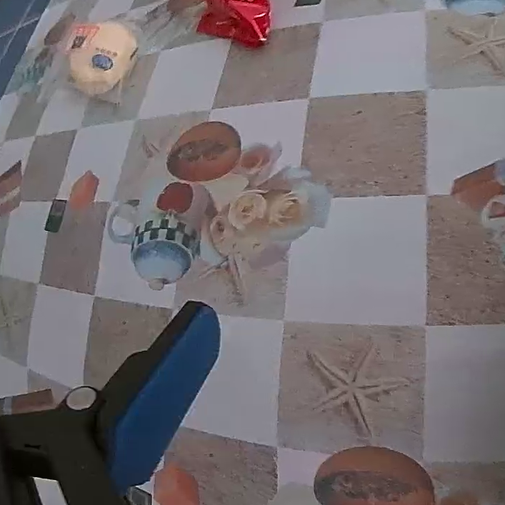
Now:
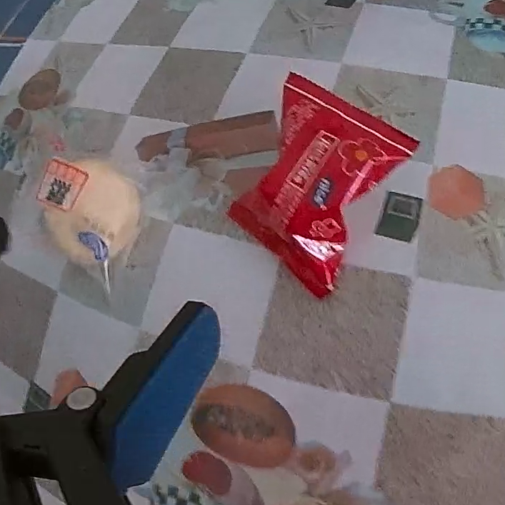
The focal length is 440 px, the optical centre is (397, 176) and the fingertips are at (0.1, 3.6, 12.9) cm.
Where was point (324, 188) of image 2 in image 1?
out of view
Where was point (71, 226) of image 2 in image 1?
[87, 58]
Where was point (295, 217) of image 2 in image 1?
out of view
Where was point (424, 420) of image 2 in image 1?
[338, 106]
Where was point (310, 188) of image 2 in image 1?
out of view
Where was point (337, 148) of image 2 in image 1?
out of view
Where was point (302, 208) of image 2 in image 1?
out of view
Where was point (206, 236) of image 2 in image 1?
[183, 48]
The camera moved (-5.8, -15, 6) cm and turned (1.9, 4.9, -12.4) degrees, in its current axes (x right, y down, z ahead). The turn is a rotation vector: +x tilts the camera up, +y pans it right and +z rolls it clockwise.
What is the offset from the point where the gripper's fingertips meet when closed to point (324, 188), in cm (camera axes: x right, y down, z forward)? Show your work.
Same point in image 1: out of view, so can't triangulate
Depth ≈ 18.1 cm
Right of the camera = (x - centre x) × depth / focal length = (324 - 397) × 18.1 / 440 = -3.0 cm
Down from the camera = (y - centre y) × depth / focal length = (188 - 176) × 18.1 / 440 = 0.5 cm
From the fingertips = (right, down, depth) - fingertips = (-3.0, 0.5, 18.1) - (0.1, 3.6, 12.9) = (-3.1, -3.1, 5.2) cm
If I closed now, would that point be between the fingertips? no
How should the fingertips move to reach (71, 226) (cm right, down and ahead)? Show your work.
Same point in image 1: (87, 58)
Lens distortion: too large to triangulate
Depth ≈ 17.3 cm
Right of the camera ≈ -16.2 cm
Down from the camera ≈ 2.5 cm
From the fingertips = (right, down, depth) - fingertips = (-16.2, 2.5, 17.3) - (0.1, 3.6, 12.9) = (-16.3, -1.1, 4.4) cm
If I closed now, would that point be between the fingertips? no
